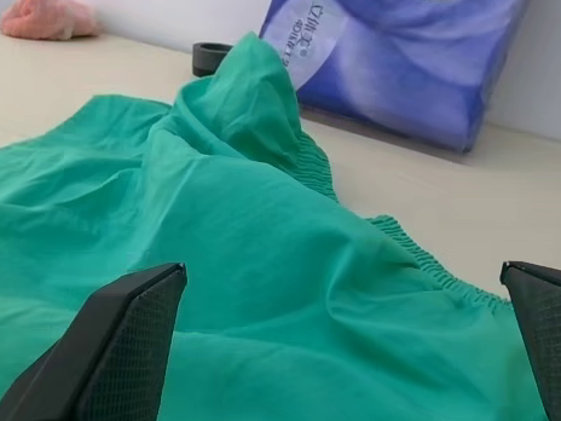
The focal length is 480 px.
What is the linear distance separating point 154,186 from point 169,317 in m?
0.161

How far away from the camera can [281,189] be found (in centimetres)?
22.9

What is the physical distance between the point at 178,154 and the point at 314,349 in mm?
123

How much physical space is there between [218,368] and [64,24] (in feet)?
2.210

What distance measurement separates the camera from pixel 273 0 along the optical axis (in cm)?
49.8

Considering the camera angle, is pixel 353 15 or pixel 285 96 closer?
pixel 285 96

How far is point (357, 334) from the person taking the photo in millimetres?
191

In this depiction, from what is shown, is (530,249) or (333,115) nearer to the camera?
(530,249)

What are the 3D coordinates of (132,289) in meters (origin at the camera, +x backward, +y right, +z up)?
(-0.080, -0.025, -0.013)

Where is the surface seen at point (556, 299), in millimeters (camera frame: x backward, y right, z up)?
(-81, 49, -16)

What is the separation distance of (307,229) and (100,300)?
144 mm

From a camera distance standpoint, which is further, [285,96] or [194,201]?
[285,96]

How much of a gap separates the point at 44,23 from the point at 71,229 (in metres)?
0.548

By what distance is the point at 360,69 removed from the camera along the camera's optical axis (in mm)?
458

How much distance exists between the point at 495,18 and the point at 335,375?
1.244ft

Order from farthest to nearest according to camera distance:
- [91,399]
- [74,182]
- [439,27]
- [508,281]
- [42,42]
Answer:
[42,42] → [439,27] → [74,182] → [508,281] → [91,399]

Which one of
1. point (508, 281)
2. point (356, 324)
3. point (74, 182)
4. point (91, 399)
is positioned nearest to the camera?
point (91, 399)

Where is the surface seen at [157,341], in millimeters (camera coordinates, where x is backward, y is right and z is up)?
(-86, -22, -24)

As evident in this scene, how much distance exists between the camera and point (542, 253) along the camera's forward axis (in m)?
0.299

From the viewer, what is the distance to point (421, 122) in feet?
1.428

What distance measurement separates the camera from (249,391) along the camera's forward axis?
0.511ft

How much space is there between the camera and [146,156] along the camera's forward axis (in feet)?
0.917

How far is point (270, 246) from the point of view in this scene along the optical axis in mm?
213
